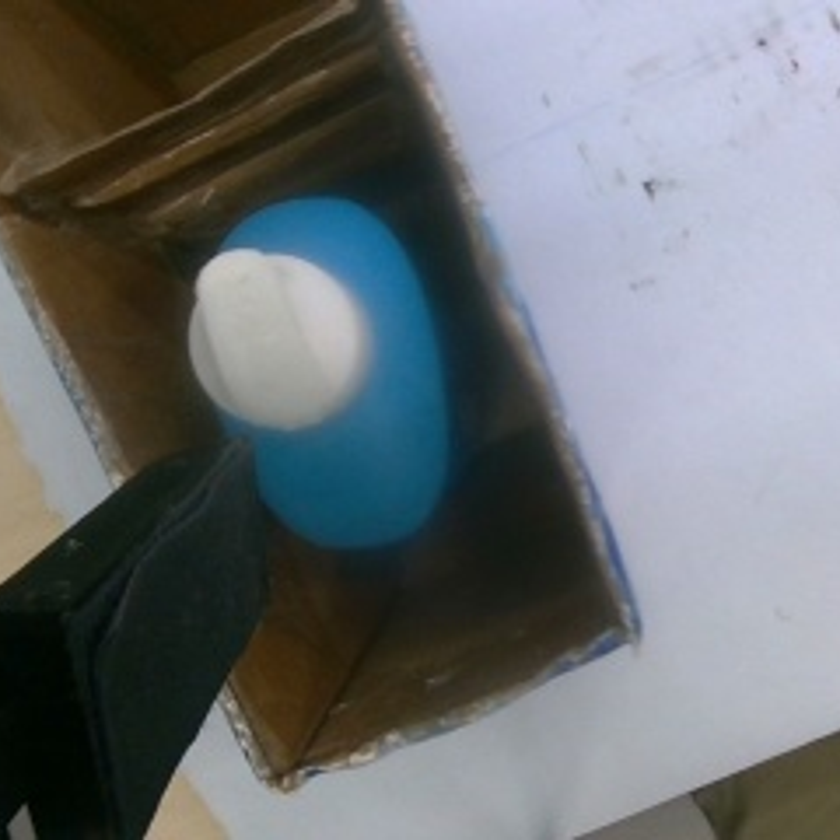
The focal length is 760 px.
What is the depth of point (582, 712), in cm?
34.5
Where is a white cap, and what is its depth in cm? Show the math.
Pixel: (330, 376)
Edge pixels: (190, 323), (368, 359)
Span in pixels = sqrt((368 - 190)^2 + (359 - 323)^2) = 182 px
True span ≈ 3.3 cm
Depth = focal length * true span / span in pixels = 760 * 3.3 / 182 = 13.8 cm
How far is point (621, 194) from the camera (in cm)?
32.7
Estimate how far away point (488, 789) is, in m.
0.349
